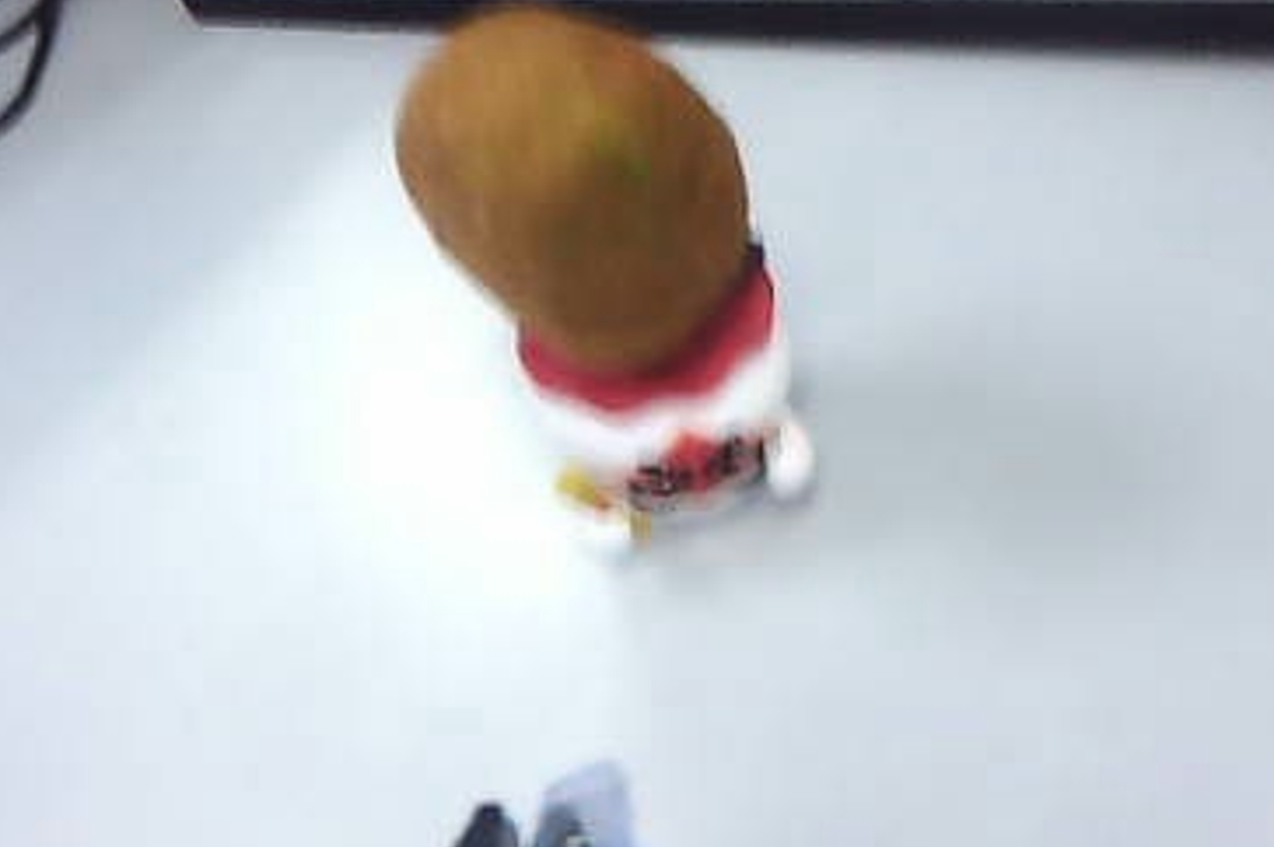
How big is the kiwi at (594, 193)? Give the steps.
True size ~ 6.6 cm
Edge pixels: (443, 42), (713, 312)
Apparent size = sqrt((713 - 443)**2 + (312 - 42)**2) = 382 px
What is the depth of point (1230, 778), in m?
0.259
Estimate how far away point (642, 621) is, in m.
0.306
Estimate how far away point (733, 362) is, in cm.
29.4
